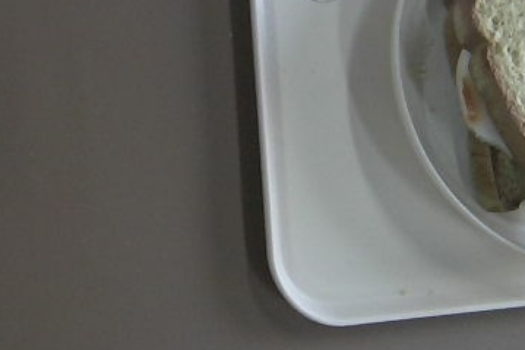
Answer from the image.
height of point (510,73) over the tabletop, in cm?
about 5 centimetres
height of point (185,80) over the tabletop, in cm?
about 0 centimetres
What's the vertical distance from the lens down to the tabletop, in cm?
about 31 centimetres
